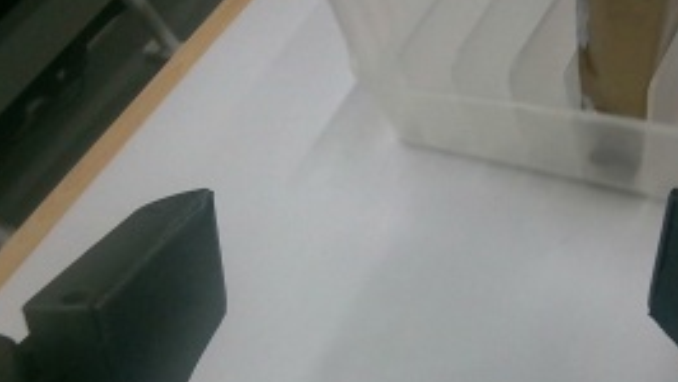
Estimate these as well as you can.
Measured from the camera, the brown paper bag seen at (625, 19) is 0.170m away.
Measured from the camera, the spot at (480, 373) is 0.205m away.
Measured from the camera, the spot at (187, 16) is 2.189m away.
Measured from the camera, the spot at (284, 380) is 0.239m away.
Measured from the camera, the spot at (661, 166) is 0.194m away.
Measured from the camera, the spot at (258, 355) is 0.253m away.
